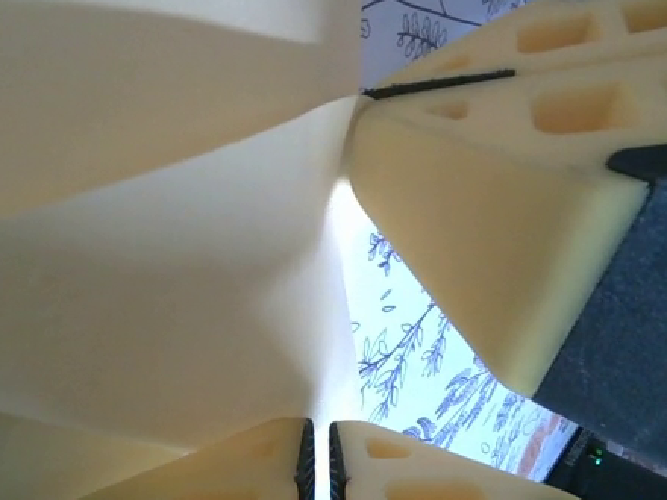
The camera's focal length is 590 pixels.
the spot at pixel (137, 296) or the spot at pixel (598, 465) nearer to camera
Of the spot at pixel (137, 296) and the spot at pixel (598, 465), nearest the camera position is the spot at pixel (137, 296).
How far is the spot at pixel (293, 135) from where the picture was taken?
The spot at pixel (293, 135) lies at roughly 9cm from the camera.
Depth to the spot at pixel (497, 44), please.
The spot at pixel (497, 44) lies at roughly 8cm from the camera.
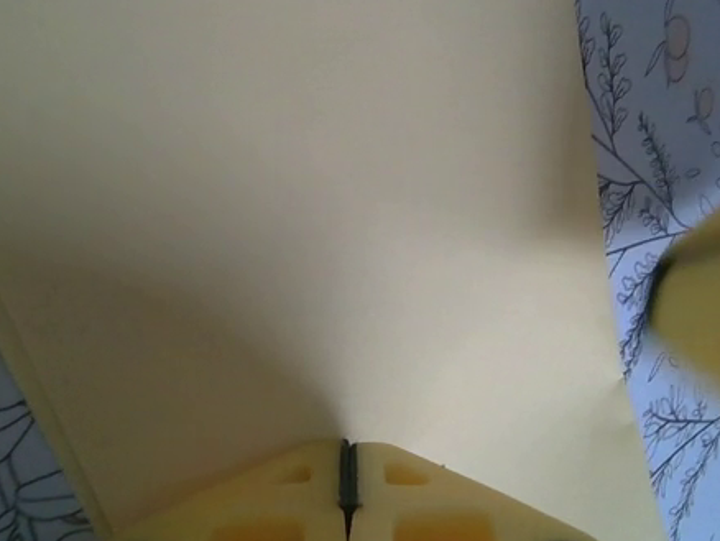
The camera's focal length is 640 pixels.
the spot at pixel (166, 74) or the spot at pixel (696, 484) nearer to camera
Of the spot at pixel (166, 74) and the spot at pixel (696, 484), nearest the camera position is the spot at pixel (166, 74).
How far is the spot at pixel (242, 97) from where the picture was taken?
The spot at pixel (242, 97) lies at roughly 8cm from the camera.
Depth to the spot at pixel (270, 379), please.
The spot at pixel (270, 379) lies at roughly 9cm from the camera.
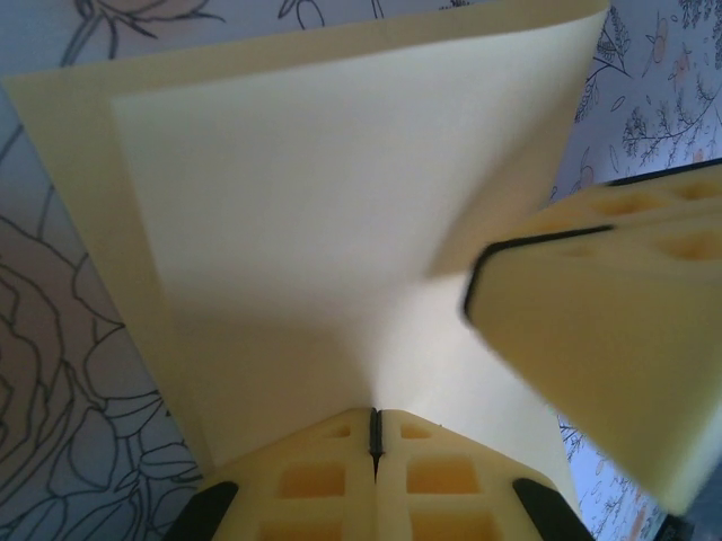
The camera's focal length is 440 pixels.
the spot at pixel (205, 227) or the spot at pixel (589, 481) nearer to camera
Of the spot at pixel (205, 227) and the spot at pixel (589, 481), nearest the camera position is the spot at pixel (205, 227).
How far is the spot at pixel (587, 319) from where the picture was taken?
The spot at pixel (587, 319) lies at roughly 6cm from the camera.
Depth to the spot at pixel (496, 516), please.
The spot at pixel (496, 516) lies at roughly 6cm from the camera.
